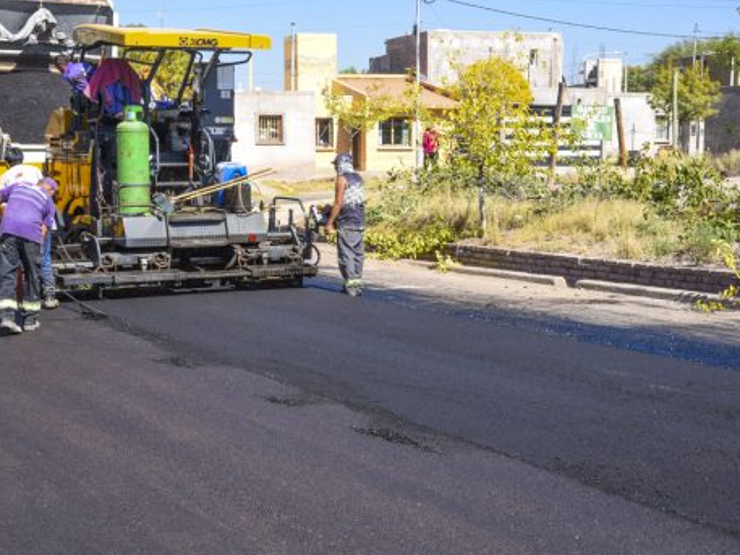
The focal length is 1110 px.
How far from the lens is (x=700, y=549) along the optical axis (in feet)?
16.5

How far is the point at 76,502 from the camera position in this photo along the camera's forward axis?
554 cm

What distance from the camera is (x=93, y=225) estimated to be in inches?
520

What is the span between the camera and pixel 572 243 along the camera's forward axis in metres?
15.8

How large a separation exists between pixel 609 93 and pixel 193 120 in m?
46.3

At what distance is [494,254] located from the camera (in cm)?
1596

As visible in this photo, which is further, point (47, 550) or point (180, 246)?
point (180, 246)

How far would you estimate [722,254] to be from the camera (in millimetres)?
13137

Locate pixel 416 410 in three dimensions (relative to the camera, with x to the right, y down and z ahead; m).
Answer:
(0.31, 0.89, 7.48)

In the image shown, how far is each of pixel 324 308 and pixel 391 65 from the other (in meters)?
50.5

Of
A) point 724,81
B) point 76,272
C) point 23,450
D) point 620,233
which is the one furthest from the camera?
point 724,81

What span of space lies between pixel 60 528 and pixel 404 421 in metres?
2.63

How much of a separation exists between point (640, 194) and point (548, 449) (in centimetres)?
1146

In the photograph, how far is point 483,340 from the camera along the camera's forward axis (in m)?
10.1

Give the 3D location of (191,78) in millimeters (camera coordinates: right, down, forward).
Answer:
(-2197, -2459, 13600)

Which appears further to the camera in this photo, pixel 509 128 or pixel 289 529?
pixel 509 128

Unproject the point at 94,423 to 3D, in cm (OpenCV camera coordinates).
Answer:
(-177, 94, 706)

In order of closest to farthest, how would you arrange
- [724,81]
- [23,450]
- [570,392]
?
[23,450] < [570,392] < [724,81]

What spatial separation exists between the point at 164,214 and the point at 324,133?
35.7 metres

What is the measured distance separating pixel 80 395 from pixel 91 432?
1.05 metres

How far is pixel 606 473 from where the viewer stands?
610 centimetres

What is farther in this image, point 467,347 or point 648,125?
point 648,125

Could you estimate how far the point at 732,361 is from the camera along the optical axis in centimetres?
923
